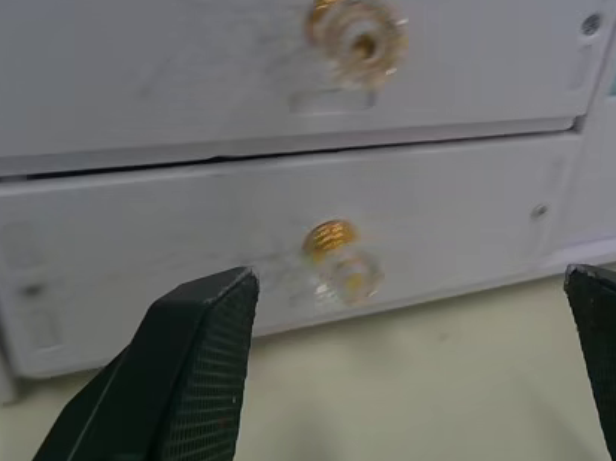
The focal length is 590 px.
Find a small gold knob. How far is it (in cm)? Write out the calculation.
Location: (352, 27)
Endpoints: (329, 60), (385, 4)
Size in pixels = √((385 - 329)² + (60 - 4)²) = 79 px
True size ≈ 1.6 cm
Distance from the camera = focal length × true size / size in pixels = 590 × 1.6 / 79 = 11.9 cm
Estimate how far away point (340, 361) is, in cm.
15.6
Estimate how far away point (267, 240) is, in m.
0.146
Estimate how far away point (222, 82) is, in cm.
11.5
